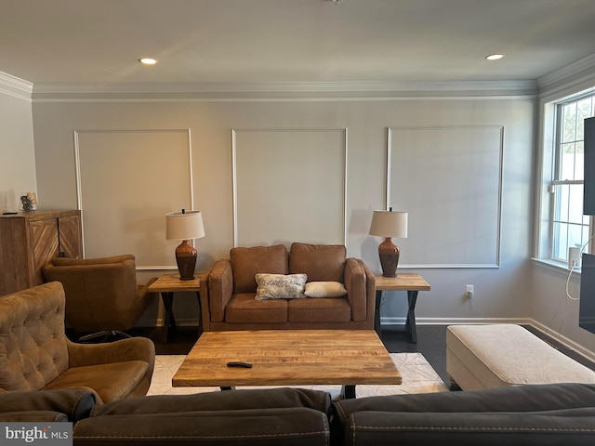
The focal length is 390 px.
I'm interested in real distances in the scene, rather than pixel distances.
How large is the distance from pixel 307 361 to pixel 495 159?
3.02 m

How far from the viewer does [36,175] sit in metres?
3.92

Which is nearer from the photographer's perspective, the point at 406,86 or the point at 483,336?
the point at 483,336

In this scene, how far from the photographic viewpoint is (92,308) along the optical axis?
3.36 m

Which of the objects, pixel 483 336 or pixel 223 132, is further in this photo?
pixel 223 132

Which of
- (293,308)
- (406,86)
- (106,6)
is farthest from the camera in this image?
(406,86)

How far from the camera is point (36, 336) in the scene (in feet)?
6.86

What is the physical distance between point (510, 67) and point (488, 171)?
3.29 feet

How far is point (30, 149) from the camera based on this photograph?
3.85m

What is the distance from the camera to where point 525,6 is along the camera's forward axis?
86.9 inches

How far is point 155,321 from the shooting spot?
4.06 m

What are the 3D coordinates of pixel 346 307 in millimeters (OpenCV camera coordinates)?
(415, 716, 3283)

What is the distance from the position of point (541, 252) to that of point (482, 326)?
6.01ft

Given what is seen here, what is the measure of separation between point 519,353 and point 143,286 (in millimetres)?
3192

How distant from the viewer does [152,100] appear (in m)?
3.88

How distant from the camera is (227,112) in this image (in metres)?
3.92

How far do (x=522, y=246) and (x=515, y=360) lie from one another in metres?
2.32

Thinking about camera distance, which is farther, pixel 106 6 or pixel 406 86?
pixel 406 86

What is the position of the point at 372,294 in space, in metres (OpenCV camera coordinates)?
(0.64, 0.61, 3.29)

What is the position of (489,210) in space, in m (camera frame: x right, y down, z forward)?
(1.98, -0.13, 3.99)

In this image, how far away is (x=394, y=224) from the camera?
3.60m

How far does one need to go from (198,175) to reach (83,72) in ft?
4.39

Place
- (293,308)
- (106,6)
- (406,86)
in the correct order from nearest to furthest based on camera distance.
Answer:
(106,6) < (293,308) < (406,86)
